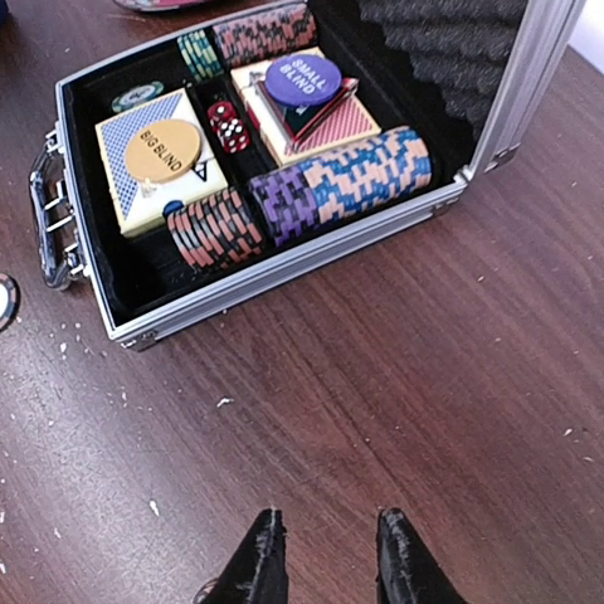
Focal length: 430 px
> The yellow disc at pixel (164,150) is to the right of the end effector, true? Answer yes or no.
No
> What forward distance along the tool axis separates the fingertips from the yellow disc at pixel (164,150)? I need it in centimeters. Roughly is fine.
Around 18cm
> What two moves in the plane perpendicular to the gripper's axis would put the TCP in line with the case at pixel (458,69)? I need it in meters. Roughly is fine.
Right: 0.07m; up: 0.12m
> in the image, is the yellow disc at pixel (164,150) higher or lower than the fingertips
Higher
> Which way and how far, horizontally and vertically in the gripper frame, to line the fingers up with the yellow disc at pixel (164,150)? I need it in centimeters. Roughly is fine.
Left: 10cm; up: 8cm
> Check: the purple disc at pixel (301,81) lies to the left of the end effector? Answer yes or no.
Yes
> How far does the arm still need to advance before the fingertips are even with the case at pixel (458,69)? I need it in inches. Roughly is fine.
Around 7in
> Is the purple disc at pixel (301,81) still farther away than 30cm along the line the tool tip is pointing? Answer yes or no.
No
